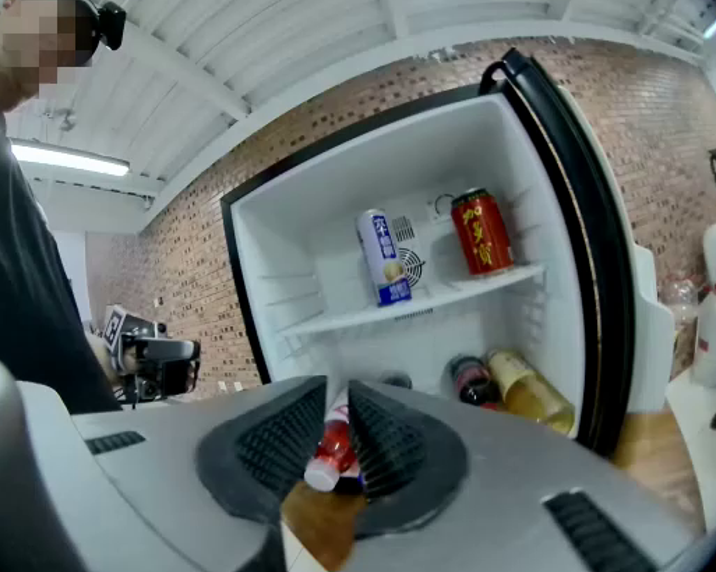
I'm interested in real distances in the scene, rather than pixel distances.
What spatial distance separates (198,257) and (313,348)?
5.535 ft

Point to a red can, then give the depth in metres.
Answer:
[482,230], 0.258 metres

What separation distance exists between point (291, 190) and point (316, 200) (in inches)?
2.33

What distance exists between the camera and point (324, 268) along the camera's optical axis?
18.08 inches

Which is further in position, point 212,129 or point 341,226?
point 212,129

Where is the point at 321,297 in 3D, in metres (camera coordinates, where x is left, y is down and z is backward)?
(0.080, 0.026, -0.459)

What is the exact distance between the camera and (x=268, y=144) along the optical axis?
134.7 centimetres

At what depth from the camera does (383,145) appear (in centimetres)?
23.5

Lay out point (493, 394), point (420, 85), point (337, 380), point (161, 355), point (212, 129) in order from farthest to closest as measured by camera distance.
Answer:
1. point (212, 129)
2. point (420, 85)
3. point (337, 380)
4. point (493, 394)
5. point (161, 355)

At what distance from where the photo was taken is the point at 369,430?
0.09 m

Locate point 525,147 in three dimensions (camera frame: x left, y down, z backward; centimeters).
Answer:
(-19.3, -15.4, -17.6)

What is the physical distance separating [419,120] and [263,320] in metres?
0.33

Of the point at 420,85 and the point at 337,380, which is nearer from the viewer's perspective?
the point at 337,380

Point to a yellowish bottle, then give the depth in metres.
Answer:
(528,389), 0.232 metres

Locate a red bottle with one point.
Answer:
[334,448]

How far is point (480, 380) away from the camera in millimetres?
300

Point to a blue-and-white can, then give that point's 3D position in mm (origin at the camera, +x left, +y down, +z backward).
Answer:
[383, 254], at (-39, -48, -318)

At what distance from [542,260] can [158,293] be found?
106.40 inches

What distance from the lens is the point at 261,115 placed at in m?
1.35

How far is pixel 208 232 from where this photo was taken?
56.98 inches

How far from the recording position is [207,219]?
1453 millimetres

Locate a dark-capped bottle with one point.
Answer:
(471, 378)
